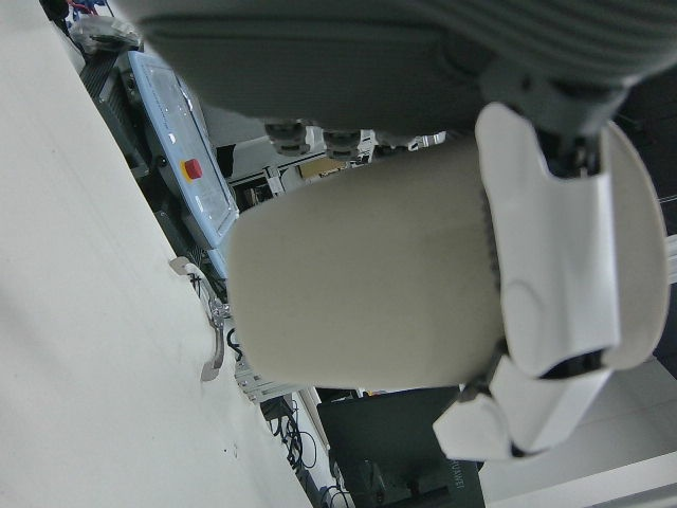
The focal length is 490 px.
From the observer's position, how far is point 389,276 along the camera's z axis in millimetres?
107

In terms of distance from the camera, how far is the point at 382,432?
3.693 feet

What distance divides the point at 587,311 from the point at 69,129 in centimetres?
50.9

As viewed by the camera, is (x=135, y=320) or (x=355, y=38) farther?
(x=135, y=320)

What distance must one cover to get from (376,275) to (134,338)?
0.429 metres

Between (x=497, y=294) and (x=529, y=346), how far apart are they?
0.071ft

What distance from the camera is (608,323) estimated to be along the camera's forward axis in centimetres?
7.9

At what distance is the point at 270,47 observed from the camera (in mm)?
78

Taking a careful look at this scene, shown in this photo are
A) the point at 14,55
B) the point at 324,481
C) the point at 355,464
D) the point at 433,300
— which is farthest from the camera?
the point at 324,481

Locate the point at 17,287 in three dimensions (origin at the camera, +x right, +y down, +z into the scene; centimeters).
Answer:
(-22.6, 2.5, 34.2)

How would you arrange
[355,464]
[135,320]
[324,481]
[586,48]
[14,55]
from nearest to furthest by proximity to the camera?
[586,48] < [14,55] < [135,320] < [355,464] < [324,481]

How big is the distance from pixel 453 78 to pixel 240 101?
39mm

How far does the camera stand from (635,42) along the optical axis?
6.0cm

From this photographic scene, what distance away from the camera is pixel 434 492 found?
113.2cm

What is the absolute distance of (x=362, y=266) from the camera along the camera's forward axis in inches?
4.28

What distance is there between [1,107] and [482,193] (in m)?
0.418

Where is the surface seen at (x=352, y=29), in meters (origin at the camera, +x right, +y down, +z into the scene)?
(0.002, -0.034, 0.074)

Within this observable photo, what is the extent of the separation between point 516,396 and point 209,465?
1.756ft

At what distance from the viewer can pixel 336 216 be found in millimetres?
114

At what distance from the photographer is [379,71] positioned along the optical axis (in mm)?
82

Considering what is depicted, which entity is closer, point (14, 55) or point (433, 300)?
point (433, 300)

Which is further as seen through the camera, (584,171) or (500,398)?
(500,398)

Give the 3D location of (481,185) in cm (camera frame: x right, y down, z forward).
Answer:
(3.0, -1.4, 10.4)
